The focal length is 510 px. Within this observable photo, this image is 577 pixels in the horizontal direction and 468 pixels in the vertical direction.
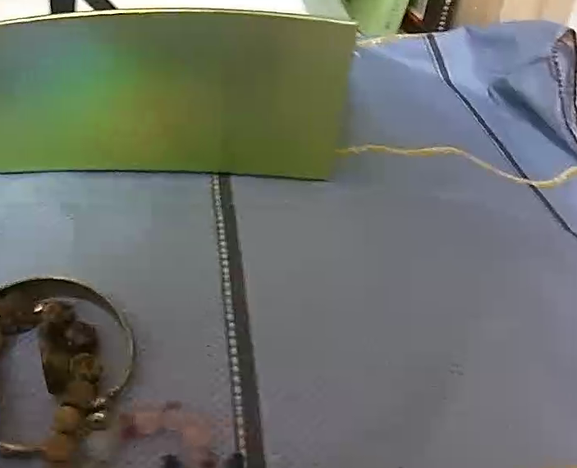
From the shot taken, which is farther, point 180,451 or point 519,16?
point 519,16

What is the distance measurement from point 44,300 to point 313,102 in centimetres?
12.2

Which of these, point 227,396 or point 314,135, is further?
point 314,135

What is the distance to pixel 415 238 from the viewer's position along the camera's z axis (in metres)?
0.20

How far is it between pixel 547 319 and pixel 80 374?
0.17 metres

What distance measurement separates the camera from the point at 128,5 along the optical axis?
336mm

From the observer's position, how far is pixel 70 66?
0.17 m

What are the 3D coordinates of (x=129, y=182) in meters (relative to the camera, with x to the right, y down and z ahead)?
(-0.065, -0.023, 0.204)

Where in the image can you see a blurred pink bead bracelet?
[167,433]

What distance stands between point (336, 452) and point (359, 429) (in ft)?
0.04

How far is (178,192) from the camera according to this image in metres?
0.20

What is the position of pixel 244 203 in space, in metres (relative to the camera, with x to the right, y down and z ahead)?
(-0.017, -0.012, 0.202)

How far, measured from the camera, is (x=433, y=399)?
0.14 meters

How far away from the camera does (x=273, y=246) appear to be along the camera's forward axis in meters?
0.19

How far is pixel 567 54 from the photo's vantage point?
0.26 metres

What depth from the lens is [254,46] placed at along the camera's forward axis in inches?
6.83

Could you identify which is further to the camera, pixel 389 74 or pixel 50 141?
pixel 389 74

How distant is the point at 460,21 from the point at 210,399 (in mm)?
367
